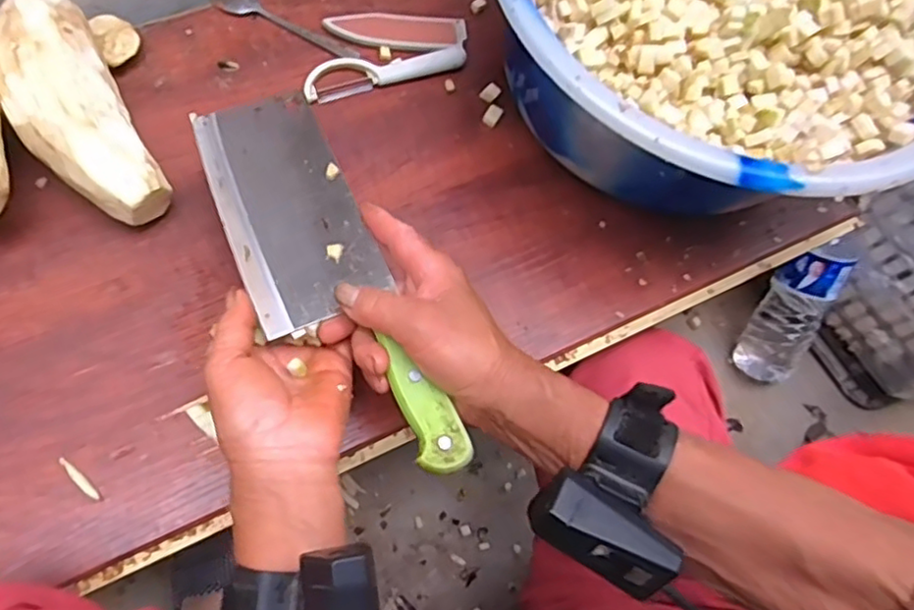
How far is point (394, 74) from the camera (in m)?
0.528
